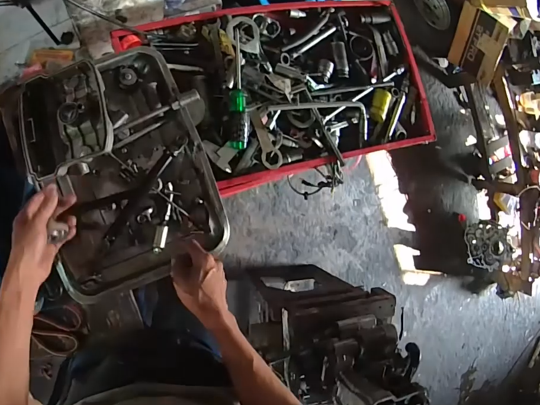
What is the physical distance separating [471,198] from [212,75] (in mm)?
1569

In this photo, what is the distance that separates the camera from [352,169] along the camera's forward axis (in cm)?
149.2

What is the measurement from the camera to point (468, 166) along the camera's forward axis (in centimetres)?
162.5

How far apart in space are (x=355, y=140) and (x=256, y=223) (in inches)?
28.15

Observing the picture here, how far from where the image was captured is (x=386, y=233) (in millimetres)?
1552

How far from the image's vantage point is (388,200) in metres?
1.549

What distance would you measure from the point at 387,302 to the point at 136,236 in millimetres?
670

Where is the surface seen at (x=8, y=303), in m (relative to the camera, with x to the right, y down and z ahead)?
(-0.305, 0.120, 0.338)

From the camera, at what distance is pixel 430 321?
1.657m

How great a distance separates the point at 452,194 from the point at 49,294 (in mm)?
1737

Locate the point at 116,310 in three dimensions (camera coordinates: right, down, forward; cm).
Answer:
(-26.6, 19.3, 58.4)

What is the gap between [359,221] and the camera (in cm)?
151.0

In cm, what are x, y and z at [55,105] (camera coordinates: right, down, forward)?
(-33.5, -16.5, 50.0)

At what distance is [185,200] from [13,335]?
1.198 feet

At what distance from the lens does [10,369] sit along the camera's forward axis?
295mm

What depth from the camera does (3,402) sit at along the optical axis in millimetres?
267

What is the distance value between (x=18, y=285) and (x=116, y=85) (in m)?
0.378

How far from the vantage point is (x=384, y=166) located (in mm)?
1525
